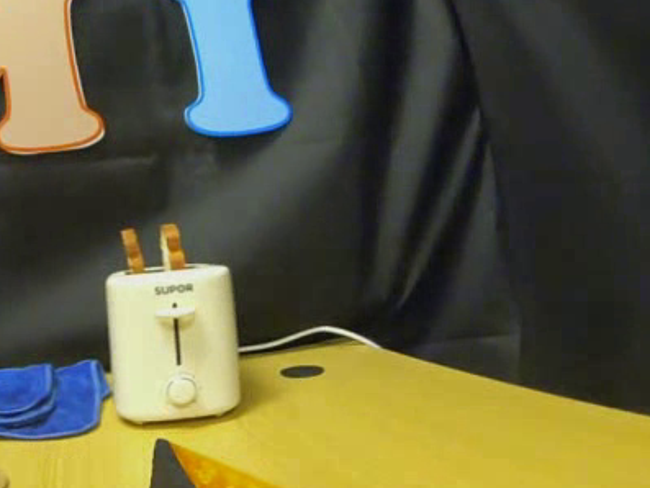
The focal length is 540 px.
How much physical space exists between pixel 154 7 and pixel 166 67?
0.112 m

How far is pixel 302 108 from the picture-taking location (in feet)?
2.563

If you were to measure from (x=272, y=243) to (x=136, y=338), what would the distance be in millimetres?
332

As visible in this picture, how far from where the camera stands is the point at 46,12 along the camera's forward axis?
1.978 feet

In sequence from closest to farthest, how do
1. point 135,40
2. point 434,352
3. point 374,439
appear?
point 374,439
point 135,40
point 434,352

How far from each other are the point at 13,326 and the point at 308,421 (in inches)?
16.73

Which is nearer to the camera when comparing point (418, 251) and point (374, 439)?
point (374, 439)

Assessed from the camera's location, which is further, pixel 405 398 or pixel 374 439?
pixel 405 398

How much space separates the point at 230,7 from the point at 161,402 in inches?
24.85

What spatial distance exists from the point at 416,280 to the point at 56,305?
56.6cm

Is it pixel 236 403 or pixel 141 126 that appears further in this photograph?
pixel 141 126

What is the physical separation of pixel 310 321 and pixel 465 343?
31.2 cm

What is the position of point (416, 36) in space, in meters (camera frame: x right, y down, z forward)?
(0.203, -0.391, 0.885)

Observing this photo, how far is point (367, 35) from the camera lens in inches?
32.48

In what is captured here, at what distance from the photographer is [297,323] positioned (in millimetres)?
776

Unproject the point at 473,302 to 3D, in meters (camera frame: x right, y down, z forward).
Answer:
(0.275, 0.109, 0.908)

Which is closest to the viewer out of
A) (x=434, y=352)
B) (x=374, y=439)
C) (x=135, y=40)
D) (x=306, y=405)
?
(x=374, y=439)

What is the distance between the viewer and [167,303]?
1.473 feet

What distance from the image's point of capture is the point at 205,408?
0.460 meters

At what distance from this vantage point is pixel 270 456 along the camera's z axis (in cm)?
39.3

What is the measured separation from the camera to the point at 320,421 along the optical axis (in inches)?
18.51

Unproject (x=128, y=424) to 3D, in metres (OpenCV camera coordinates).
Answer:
(-0.170, 0.198, 0.453)

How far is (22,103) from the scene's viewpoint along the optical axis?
0.590m
